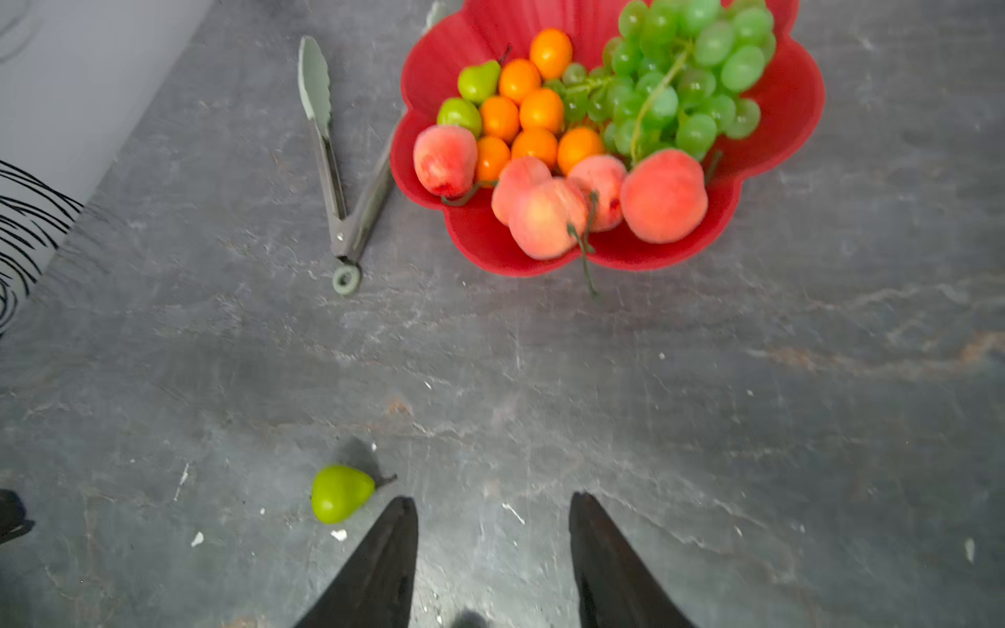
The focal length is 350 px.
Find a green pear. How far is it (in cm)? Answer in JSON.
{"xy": [479, 77], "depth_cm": 26.1}
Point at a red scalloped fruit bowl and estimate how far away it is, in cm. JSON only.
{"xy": [493, 24], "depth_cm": 27.5}
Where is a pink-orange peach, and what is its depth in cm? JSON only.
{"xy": [665, 199], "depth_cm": 17.1}
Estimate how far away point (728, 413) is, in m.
0.194
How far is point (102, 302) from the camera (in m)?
0.357
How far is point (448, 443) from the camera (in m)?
0.228
